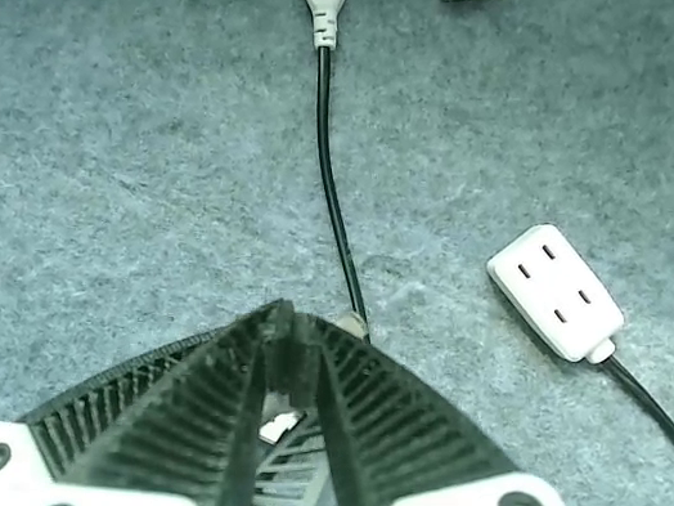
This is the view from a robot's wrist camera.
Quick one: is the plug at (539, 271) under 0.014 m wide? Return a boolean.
False

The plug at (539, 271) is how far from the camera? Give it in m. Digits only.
0.190

